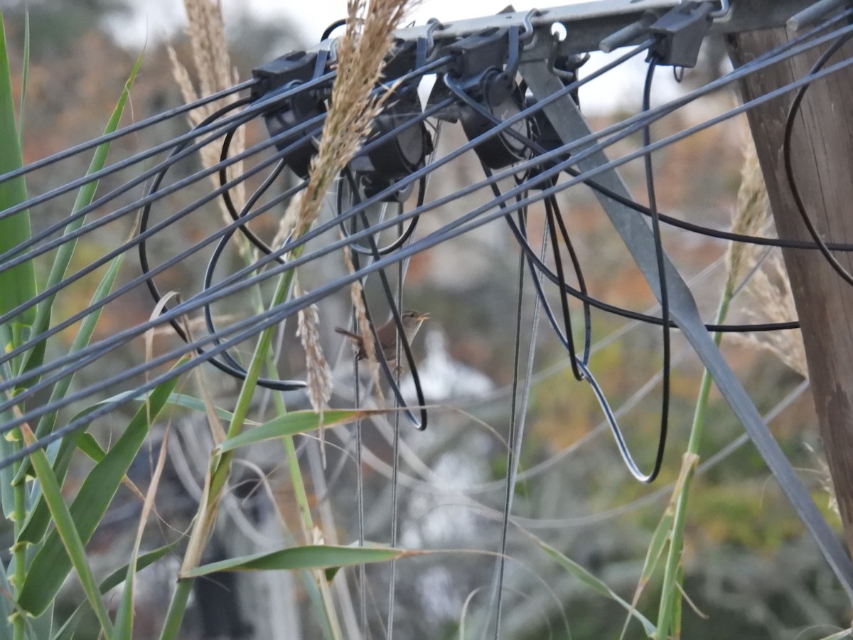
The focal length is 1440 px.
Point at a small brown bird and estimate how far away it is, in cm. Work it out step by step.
Pixel: (387, 336)
Edge pixels: (354, 348), (426, 318)
Apparent span = √((426 - 354)² + (348 - 318)²) = 78 px
Actual span ≈ 8.5 cm
Distance from the camera = focal length × actual span / apparent span = 1440 × 8.5 / 78 = 156.9 cm
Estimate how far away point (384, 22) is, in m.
0.732
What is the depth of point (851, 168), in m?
0.894
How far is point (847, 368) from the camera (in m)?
0.910
